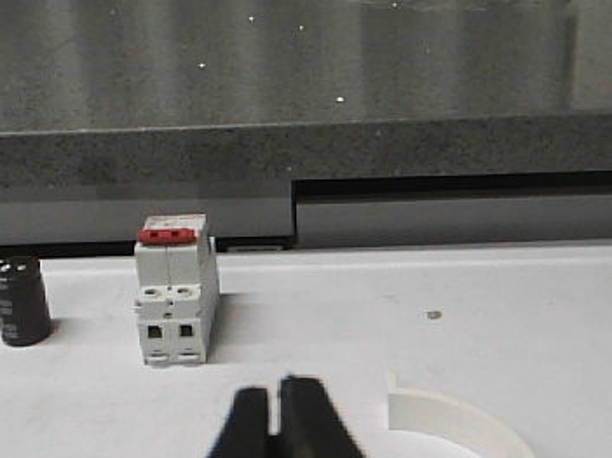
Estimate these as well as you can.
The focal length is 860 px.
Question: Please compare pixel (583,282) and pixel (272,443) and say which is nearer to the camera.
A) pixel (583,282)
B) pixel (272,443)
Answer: B)

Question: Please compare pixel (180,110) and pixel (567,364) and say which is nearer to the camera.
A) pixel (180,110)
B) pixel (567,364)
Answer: B)

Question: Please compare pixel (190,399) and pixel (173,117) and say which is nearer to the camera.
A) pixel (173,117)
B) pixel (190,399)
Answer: B)

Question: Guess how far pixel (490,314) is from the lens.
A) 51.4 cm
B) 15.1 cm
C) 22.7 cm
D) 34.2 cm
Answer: A)

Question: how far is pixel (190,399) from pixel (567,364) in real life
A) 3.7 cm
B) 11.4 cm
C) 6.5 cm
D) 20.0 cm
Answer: D)

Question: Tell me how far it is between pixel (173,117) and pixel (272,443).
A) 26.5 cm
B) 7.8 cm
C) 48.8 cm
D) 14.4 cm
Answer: C)

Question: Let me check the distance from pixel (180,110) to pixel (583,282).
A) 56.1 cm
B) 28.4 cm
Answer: B)

